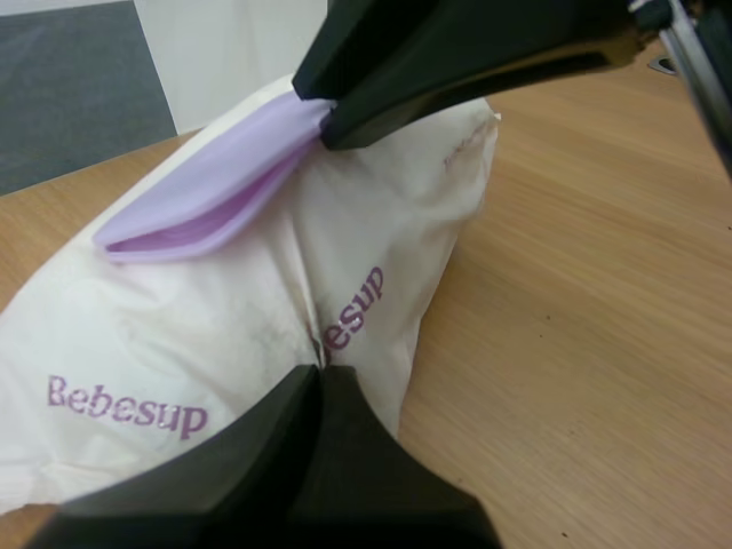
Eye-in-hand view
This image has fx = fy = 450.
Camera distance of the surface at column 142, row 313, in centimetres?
About 11.7 cm.
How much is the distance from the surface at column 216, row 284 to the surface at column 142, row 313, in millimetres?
That's roughly 21 mm.
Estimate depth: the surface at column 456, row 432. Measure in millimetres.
It's about 162 mm away.
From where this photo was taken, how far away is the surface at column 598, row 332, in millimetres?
The depth is 198 mm.
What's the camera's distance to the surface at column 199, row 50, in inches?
11.9 in or so.
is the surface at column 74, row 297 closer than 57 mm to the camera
Nope.
